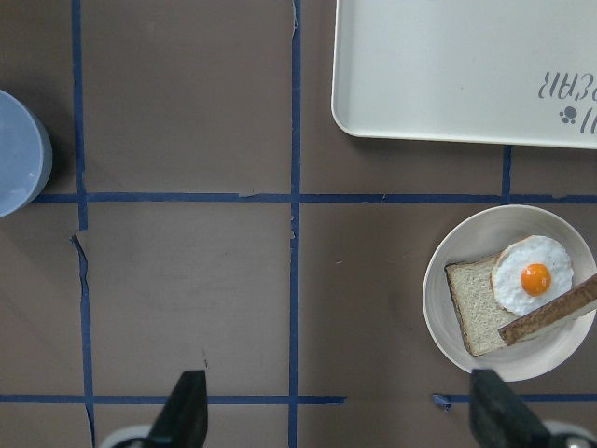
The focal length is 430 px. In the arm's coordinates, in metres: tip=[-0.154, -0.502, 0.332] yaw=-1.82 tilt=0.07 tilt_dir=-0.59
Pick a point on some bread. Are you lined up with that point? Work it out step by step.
Bread: at (579, 301)
Where the gripper would land: (307, 263)
Offset right in the image ≈ 0.267 m
Offset up in the image ≈ -0.034 m
Image right, in the arm's axes = (cos(yaw), sin(yaw)) = (cos(-1.82), sin(-1.82)) = (-0.247, -0.969)
Image up, in the arm's axes = (-sin(yaw), cos(yaw)) = (0.969, -0.247)
Move = offset right × image right + offset up × image up = 0.267 × (-0.247, -0.969) + (-0.034) × (0.969, -0.247) = (-0.099, -0.250) m
New position = tip + move = (-0.154, -0.502) + (-0.099, -0.250) = (-0.253, -0.752) m
Distance to move = √((-0.099)² + (-0.250)²) = 0.269 m
Lined up (within 0.02 m)? 0.269 ≥ 0.02, so no
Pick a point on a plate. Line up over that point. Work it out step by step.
Plate: at (481, 235)
Where the gripper would land: (307, 263)
Offset right in the image ≈ 0.197 m
Offset up in the image ≈ 0.028 m
Image right, in the arm's axes = (cos(yaw), sin(yaw)) = (cos(-1.82), sin(-1.82)) = (-0.247, -0.969)
Image up, in the arm's axes = (-sin(yaw), cos(yaw)) = (0.969, -0.247)
Move = offset right × image right + offset up × image up = 0.197 × (-0.247, -0.969) + 0.028 × (0.969, -0.247) = (-0.022, -0.198) m
New position = tip + move = (-0.154, -0.502) + (-0.022, -0.198) = (-0.176, -0.700) m
Distance to move = √((-0.022)² + (-0.198)²) = 0.199 m
Lined up before the move (within 0.02 m)? 0.199 ≥ 0.02, so no
